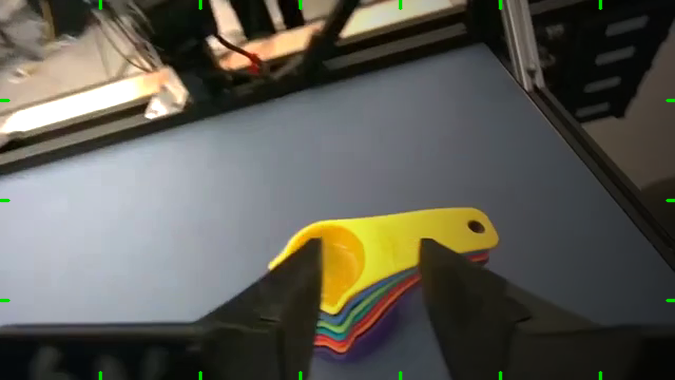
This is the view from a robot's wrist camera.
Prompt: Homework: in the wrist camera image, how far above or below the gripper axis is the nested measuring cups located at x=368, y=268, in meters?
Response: 0.048 m down

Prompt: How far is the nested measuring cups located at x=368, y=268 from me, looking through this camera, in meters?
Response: 0.189 m

